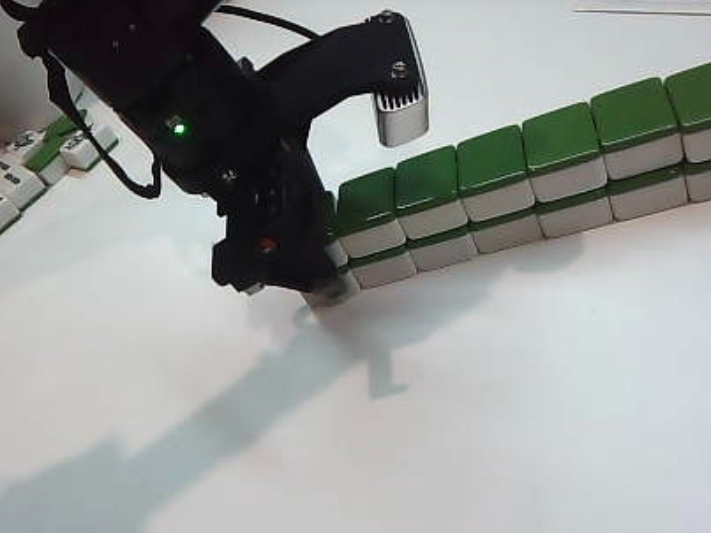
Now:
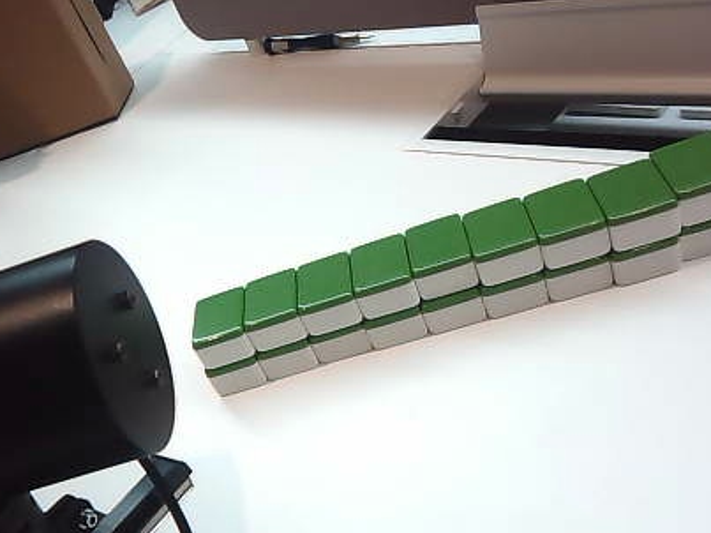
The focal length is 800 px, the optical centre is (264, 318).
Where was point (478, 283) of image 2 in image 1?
[683, 159]
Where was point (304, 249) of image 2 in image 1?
[457, 128]
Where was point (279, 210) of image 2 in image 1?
hidden
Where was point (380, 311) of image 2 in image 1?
[557, 193]
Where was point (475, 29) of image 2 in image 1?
out of view
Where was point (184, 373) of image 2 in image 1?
hidden
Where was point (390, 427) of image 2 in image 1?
[566, 325]
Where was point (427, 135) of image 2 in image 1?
out of view
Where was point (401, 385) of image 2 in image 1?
[578, 278]
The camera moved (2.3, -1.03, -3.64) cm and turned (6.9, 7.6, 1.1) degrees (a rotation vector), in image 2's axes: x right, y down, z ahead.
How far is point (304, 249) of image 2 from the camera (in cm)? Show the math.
Match in image 1: (457, 128)
Lens distortion: small
Without the rotation = (457, 128) rotated by (-6.9, -7.6, -1.1) degrees = (342, 228)
Shift in x = 342 - 304 = 38 px
Pixels from centre = 342 - 264 = 78 px
Depth = (focal length * move right - pixels from centre * move ahead) / shift = (800 * 2.3 - 78 * (-3.64)) / 38 = (1840 - (-283.92)) / 38 = 2123.92 / 38 = 55.9 cm
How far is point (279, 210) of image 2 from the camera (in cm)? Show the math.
Match in image 1: hidden, so can't triangulate
Depth by eye ~ 62.2 cm
